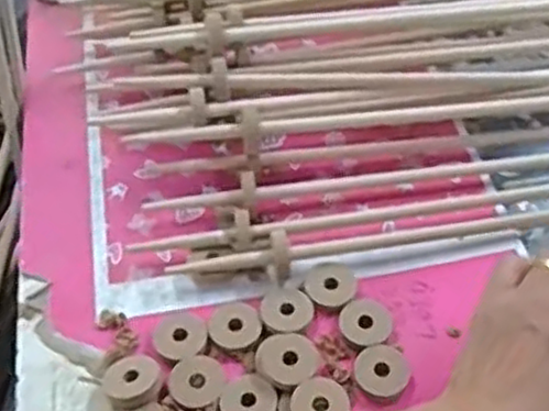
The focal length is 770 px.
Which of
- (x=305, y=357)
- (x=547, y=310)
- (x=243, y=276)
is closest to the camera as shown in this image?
(x=547, y=310)

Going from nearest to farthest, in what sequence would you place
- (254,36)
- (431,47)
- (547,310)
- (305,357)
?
1. (547,310)
2. (305,357)
3. (254,36)
4. (431,47)

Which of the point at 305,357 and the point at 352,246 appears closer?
the point at 305,357

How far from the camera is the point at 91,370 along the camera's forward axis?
501 mm

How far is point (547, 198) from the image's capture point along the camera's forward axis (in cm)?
57.4

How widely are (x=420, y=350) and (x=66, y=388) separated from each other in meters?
0.23

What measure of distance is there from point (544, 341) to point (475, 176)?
20.8 cm

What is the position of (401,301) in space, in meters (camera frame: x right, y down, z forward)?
(0.086, 0.065, 0.524)

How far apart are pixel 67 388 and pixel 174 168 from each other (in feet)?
0.60

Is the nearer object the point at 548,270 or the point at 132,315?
the point at 548,270

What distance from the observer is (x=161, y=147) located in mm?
608

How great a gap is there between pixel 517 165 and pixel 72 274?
34.3 centimetres

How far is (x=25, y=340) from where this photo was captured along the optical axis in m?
0.51

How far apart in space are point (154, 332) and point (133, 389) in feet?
0.15

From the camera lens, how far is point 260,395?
1.565ft

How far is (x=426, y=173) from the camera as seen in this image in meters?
0.59

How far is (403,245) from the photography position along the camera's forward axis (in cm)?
54.9

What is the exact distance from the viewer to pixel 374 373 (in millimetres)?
487

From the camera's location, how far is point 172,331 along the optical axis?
508 mm

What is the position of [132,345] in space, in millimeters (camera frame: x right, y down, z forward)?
(-92, 91, 506)

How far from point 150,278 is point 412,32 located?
322 mm

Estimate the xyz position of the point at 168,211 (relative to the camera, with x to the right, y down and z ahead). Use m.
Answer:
(-0.078, 0.004, 0.573)

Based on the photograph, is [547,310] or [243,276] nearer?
[547,310]
